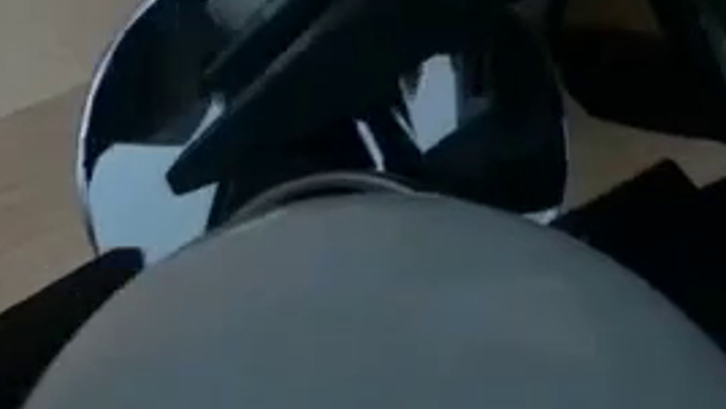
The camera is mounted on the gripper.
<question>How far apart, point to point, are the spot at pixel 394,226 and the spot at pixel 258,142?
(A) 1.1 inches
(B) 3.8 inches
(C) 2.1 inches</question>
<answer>C</answer>
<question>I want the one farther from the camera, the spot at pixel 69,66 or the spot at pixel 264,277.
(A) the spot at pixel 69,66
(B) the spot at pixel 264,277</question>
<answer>A</answer>
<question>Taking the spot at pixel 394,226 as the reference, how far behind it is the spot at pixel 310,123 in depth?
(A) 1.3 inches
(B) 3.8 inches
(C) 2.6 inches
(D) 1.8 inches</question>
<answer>D</answer>
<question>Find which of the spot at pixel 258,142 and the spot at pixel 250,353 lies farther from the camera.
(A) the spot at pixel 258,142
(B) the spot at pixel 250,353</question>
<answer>A</answer>
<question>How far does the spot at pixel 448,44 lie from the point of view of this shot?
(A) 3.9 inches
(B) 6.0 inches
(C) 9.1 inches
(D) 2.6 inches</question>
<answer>A</answer>
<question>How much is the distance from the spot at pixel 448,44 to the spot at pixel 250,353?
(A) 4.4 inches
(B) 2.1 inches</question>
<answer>B</answer>
